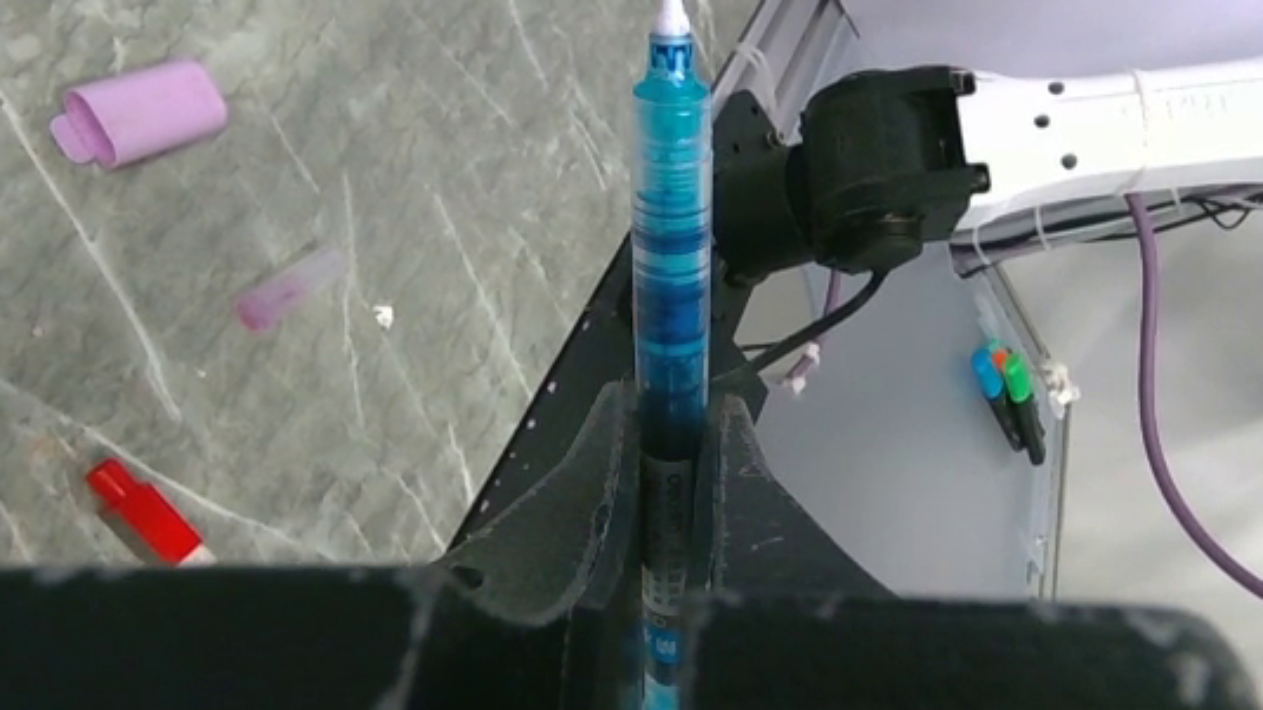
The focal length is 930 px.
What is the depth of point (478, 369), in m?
0.370
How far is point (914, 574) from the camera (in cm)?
62.5
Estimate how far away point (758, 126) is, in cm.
56.6
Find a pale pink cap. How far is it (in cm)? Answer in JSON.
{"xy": [138, 114], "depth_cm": 26.8}
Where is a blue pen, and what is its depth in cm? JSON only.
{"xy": [676, 204], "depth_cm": 10.9}
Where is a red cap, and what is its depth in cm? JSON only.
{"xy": [142, 510], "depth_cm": 25.4}
